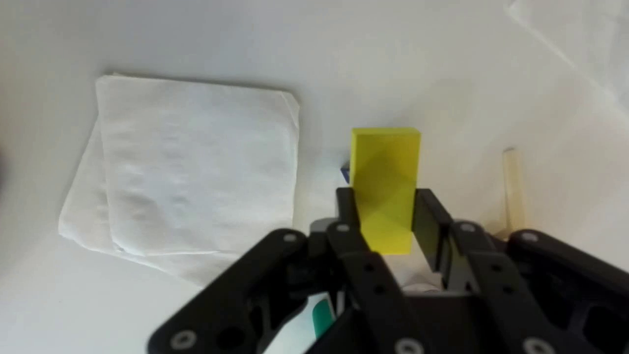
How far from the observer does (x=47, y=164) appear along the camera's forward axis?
232 mm

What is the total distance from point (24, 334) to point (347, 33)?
32.2cm

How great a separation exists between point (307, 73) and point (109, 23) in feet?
0.39

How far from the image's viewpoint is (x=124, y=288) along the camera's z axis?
0.888 ft

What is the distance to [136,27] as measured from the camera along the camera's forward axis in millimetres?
212

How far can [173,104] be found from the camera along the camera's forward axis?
22.8 centimetres

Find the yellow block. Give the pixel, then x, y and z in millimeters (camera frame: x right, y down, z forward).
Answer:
[383,196], at (32, 9, 171)

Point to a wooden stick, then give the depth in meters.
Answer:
[513,189], 0.285 meters

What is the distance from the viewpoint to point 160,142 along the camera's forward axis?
0.23 meters

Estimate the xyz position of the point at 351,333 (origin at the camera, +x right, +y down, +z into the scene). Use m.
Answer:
(0.008, 0.035, 0.083)

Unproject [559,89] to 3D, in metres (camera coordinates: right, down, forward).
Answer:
(0.176, -0.065, 0.260)

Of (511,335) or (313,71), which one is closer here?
(511,335)

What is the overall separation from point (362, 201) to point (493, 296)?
90 mm

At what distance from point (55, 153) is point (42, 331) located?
0.476 feet

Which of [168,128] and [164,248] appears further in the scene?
[164,248]

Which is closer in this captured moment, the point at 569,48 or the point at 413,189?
the point at 413,189

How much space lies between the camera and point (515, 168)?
0.28 m

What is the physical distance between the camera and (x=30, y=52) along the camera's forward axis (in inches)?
8.27

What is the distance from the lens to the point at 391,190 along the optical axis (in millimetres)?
170
